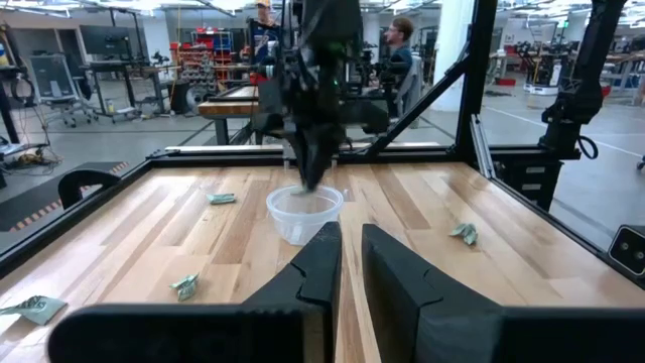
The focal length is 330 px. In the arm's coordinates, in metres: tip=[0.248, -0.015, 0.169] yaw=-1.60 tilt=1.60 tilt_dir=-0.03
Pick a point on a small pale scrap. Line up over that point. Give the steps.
Small pale scrap: pixel (38, 308)
Where the gripper would land: below the image
Error right in the image: about -0.302 m
Error up in the image: about 0.170 m
Image right, in the arm's axes = (cos(yaw), sin(yaw)) = (cos(-1.60), sin(-1.60)) = (-0.029, -1.000)
Image up, in the arm's axes = (-sin(yaw), cos(yaw)) = (1.000, -0.029)
Move = error right * image right + error up * image up = -0.302 * (-0.029, -1.000) + 0.170 * (1.000, -0.029) = (0.179, 0.297) m
Target = tip + move = (0.248, -0.015) + (0.179, 0.297) = (0.427, 0.282) m
Distance to move = sqrt(0.179^2 + 0.297^2) = 0.347 m
Already lined up (within 0.02 m)? 0.347 >= 0.02, so no
